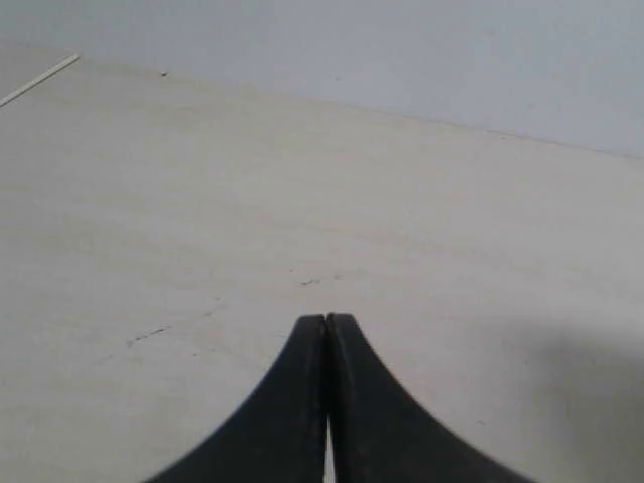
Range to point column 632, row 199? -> 0.560 metres
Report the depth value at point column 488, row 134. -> 0.652 metres
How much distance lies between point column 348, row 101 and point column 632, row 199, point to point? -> 0.354 metres
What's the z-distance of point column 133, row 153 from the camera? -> 0.492 metres
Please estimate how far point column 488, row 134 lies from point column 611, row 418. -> 0.411 metres
